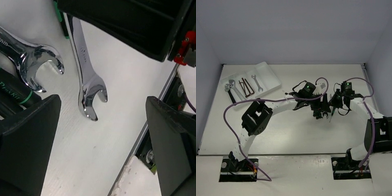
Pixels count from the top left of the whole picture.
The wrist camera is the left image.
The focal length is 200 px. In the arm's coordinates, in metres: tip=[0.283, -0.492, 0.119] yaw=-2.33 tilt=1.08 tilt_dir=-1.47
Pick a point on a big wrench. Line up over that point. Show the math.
Big wrench: pixel (11, 45)
Where the gripper would land: (42, 85)
Error right in the image ~ -0.031 m
Error up in the image ~ 0.041 m
Image right, in the arm's axes = (cos(yaw), sin(yaw)) = (cos(-2.33), sin(-2.33)) = (-0.688, -0.725)
Image up, in the arm's axes = (-sin(yaw), cos(yaw)) = (0.725, -0.688)
Move = error right * image right + error up * image up = -0.031 * (-0.688, -0.725) + 0.041 * (0.725, -0.688) = (0.051, -0.006) m
Goal = tip + move = (0.283, -0.492) + (0.051, -0.006) = (0.334, -0.498) m
Length of the move = sqrt(0.051**2 + (-0.006)**2) = 0.051 m
Lined up to begin with (within 0.02 m)? 0.051 >= 0.02, so no
